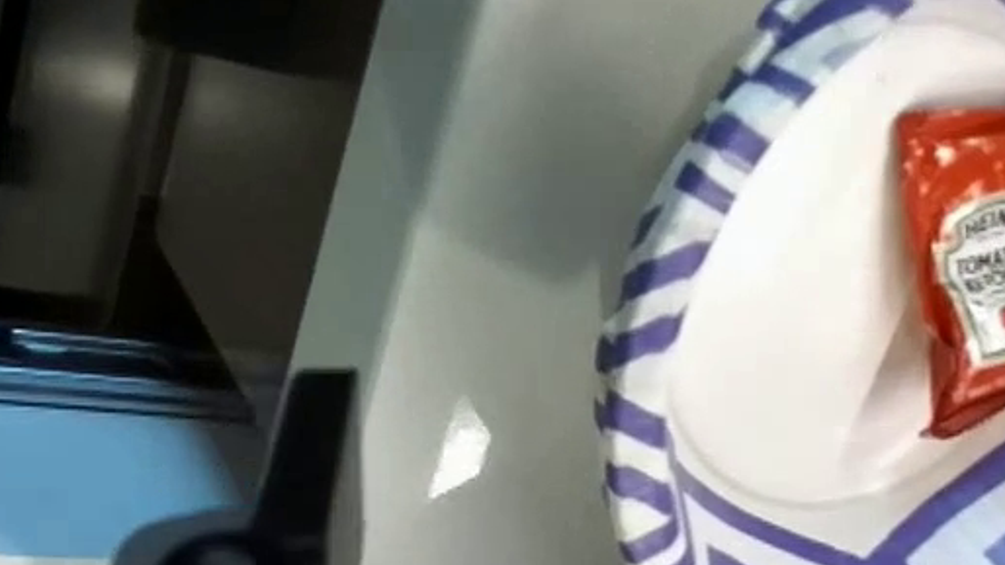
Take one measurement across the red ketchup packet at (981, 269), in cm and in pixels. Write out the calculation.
Real size ~ 6.1 cm
Edges: (980, 110), (982, 421)
Size in pixels = sqrt((982 - 980)**2 + (421 - 110)**2) = 311 px
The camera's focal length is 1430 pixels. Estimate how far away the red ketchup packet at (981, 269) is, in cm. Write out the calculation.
Depth = focal length * real size / size in pixels = 1430 * 6.1 / 311 = 28.0 cm
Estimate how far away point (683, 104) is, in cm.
25.0
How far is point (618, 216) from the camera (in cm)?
25.2
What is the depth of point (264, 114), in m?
0.349
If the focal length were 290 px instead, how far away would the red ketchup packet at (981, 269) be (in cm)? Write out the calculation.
Depth = focal length * real size / size in pixels = 290 * 6.1 / 311 = 5.7 cm
